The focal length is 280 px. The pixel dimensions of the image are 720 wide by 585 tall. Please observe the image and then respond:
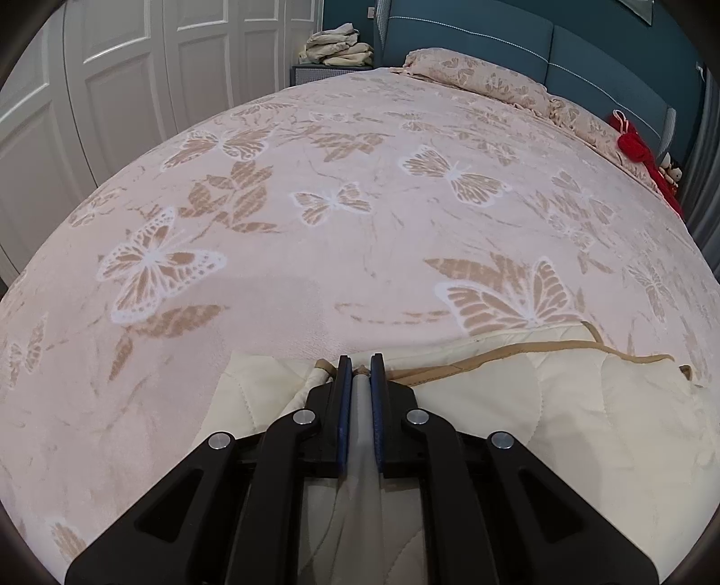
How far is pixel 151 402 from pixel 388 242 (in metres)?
0.181

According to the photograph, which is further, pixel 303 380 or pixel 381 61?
pixel 381 61

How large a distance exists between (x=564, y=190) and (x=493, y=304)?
1.062 feet

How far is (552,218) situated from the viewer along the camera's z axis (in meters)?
0.259

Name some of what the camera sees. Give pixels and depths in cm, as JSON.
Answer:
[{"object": "bedspread", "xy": [360, 215], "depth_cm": 21.1}]

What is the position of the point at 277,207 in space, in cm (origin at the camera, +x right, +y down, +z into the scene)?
(-6.6, -6.9, 20.9)

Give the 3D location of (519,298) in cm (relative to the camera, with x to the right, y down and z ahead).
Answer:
(11.3, 0.4, 17.5)

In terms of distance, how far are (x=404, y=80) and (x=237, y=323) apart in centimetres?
104.1

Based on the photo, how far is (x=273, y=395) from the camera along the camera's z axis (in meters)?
0.117

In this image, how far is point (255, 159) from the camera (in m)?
0.260

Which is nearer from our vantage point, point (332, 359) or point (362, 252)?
point (332, 359)

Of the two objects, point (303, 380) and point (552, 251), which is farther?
point (552, 251)

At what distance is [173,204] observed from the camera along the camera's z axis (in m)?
0.204

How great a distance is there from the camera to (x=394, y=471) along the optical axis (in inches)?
2.53

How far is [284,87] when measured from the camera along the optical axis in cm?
125.5

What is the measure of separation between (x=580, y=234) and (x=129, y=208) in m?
0.499

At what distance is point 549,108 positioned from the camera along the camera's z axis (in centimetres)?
76.8

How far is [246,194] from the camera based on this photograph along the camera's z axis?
0.217 m
